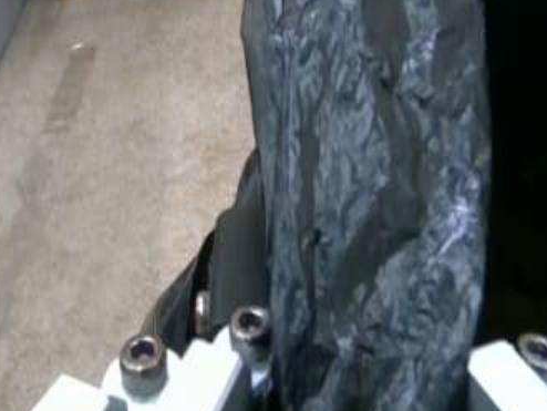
<question>For this image, determine the depth of the surface at 121,258. No need to be exact. Tell me briefly.</question>
<answer>The estimated depth of the surface at 121,258 from the camera is 62 cm.</answer>
<question>What is the depth value of the surface at 48,297? No need to be exact. Tell me briefly.</question>
<answer>Measured from the camera, the surface at 48,297 is 59 cm away.</answer>
<question>camera to the surface at 147,37 distance pls
No need to be exact. Tell me briefly.</question>
<answer>From the viewpoint of this photo, the surface at 147,37 is 97 cm away.</answer>
<question>Tell me how far into the scene the surface at 179,102 sits, measured from the camera. No need to be exact. Tell me briefly.</question>
<answer>Looking through the camera, the surface at 179,102 is about 82 cm away.</answer>
